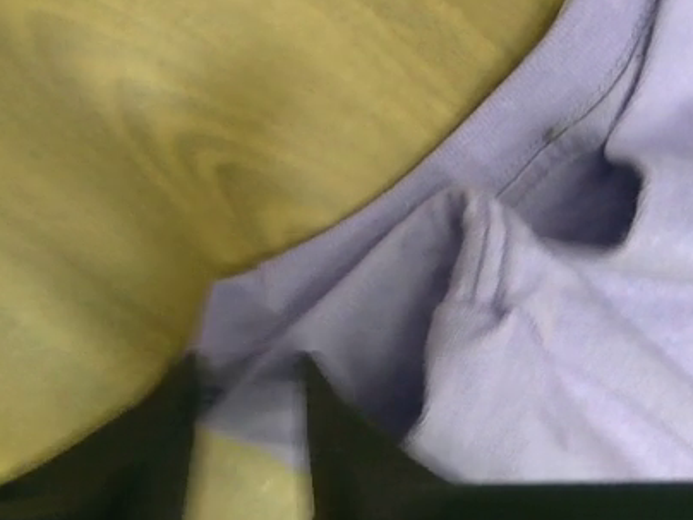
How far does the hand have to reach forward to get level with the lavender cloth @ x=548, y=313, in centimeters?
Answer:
About 0.5cm.
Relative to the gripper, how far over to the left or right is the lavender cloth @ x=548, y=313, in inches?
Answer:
2.5in right.
